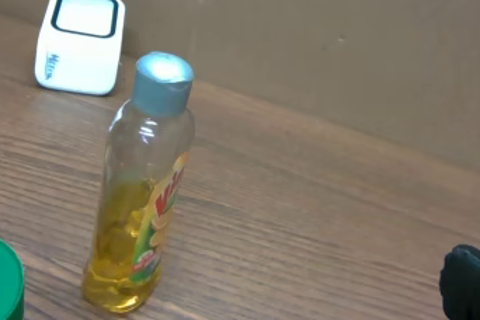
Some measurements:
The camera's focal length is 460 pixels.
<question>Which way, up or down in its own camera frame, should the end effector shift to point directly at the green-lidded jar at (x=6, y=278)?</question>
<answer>down</answer>
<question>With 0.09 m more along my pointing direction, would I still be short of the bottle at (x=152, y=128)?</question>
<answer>yes</answer>
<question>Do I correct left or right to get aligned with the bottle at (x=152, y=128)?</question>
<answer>left</answer>
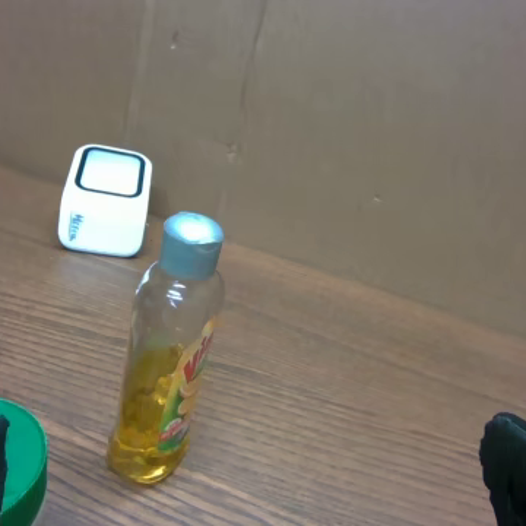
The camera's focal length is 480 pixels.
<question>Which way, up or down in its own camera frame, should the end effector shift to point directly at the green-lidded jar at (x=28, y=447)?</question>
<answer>down</answer>
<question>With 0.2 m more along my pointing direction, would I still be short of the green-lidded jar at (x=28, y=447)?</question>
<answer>no</answer>
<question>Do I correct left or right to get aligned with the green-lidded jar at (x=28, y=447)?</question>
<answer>left</answer>
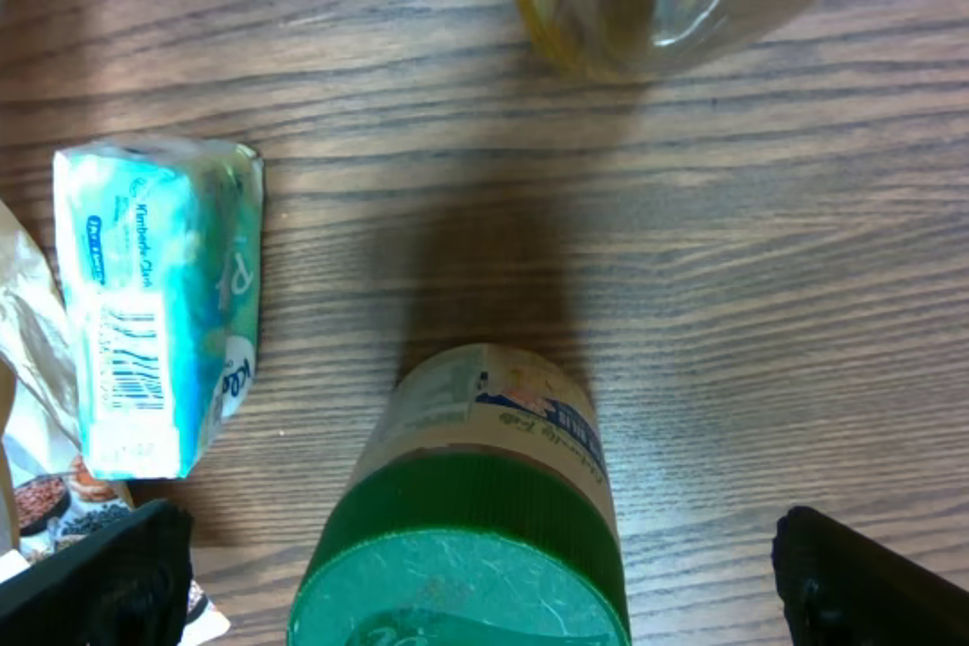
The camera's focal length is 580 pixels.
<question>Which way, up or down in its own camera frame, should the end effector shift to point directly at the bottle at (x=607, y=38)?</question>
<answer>up</answer>
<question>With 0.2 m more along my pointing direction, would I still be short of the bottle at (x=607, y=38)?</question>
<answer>no</answer>
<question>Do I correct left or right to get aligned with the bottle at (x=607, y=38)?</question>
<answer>right</answer>
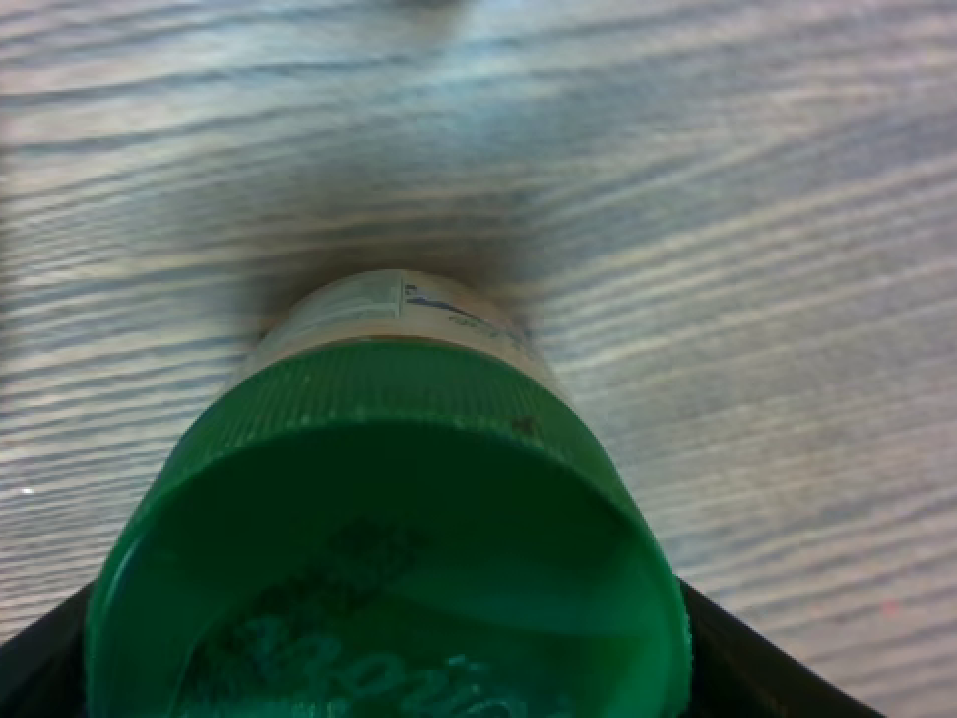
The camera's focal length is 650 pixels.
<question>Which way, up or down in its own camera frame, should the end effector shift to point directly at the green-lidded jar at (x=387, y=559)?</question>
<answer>up</answer>
